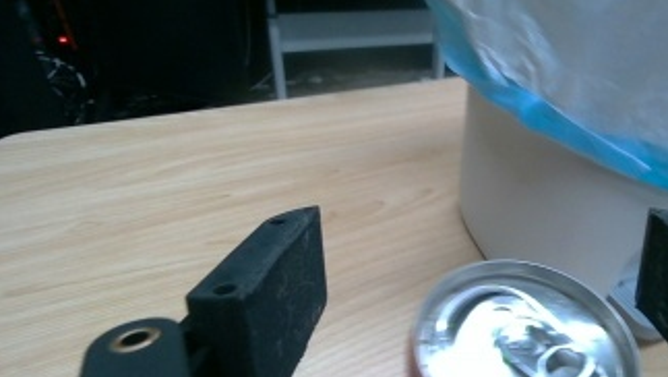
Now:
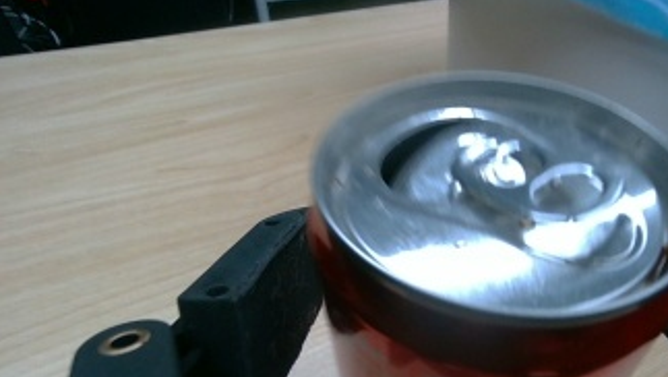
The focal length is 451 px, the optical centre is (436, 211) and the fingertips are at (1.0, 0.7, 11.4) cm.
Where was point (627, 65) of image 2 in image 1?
[612, 193]
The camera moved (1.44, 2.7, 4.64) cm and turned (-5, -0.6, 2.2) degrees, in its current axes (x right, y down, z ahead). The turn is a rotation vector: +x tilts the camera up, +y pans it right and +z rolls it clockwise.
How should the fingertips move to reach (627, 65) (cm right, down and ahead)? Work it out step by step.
Same point in image 1: (612, 193)
Lens distortion: small
Corrected for the turn = (612, 193) rotated by (5, 0.6, -2.2) degrees = (617, 146)
Shift in y = 146 - 65 = 81 px
Pixels from centre = 146 - 211 = -65 px
Depth = (focal length * move down - pixels from centre * move ahead) / shift = (451 * 2.7 - (-65) * 4.64) / 81 = (1217.7 - (-301.6)) / 81 = 1519.3 / 81 = 18.8 cm
Right of the camera = (x - centre x) * depth / focal length = (627 - 436) * 18.8 / 451 = 8.0 cm
Down from the camera = (y - centre y) * depth / focal length = (65 - 211) * 18.8 / 451 = -6.1 cm
Offset = (right, down, depth) - fingertips = (8.0, -6.1, 18.8) - (1.0, 0.7, 11.4) = (7.0, -6.8, 7.4) cm
Between the fingers? no
